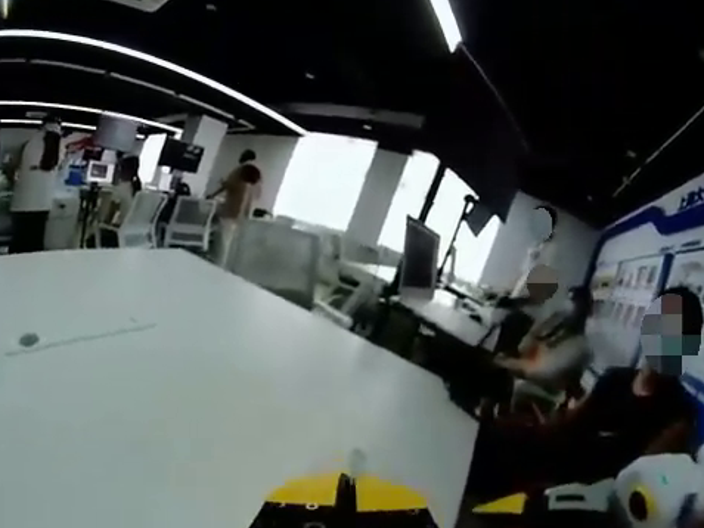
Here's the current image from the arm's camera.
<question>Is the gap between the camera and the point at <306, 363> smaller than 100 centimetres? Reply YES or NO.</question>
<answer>YES.</answer>
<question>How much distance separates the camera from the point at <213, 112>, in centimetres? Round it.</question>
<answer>520 centimetres.</answer>
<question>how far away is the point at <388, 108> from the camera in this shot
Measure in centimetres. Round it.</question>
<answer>383 centimetres.</answer>
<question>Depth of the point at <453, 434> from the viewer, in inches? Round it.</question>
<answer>18 inches.</answer>
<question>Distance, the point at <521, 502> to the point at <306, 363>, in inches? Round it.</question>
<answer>17 inches.</answer>
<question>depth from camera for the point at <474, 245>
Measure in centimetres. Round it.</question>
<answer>428 centimetres.</answer>
